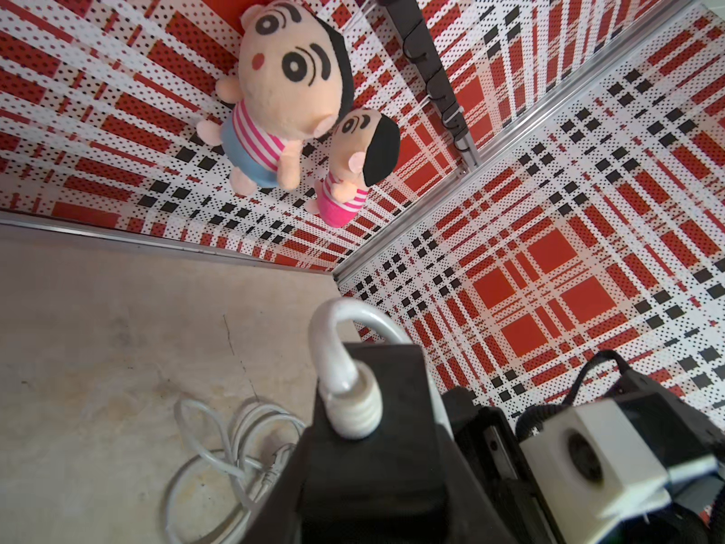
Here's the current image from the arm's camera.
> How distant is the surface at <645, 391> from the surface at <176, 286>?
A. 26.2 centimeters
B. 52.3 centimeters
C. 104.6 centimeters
B
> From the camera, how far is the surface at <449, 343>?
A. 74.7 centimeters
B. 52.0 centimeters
A
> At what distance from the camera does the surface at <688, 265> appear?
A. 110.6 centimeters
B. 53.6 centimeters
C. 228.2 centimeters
B
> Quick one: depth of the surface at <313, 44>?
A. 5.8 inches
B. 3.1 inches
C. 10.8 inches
C
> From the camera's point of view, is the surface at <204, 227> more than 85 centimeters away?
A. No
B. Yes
A
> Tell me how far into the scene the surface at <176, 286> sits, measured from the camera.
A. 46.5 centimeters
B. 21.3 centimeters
A
